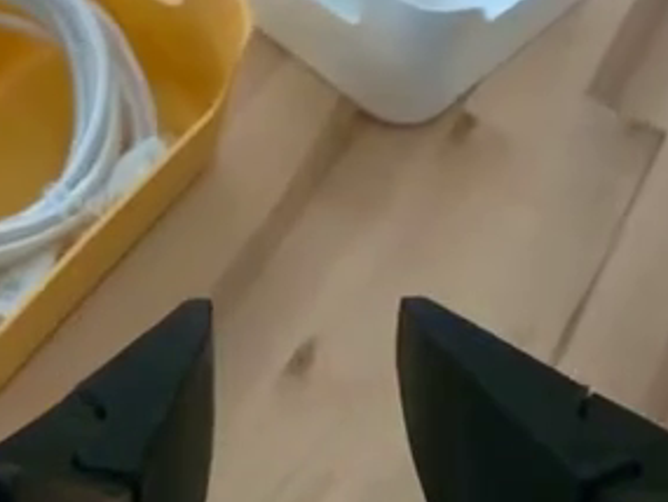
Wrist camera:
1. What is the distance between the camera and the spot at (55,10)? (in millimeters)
293
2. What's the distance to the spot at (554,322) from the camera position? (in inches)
12.9
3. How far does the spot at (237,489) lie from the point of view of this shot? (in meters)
0.275
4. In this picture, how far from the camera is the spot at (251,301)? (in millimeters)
314
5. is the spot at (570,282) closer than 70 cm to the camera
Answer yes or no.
yes
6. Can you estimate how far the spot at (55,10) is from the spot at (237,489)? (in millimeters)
200
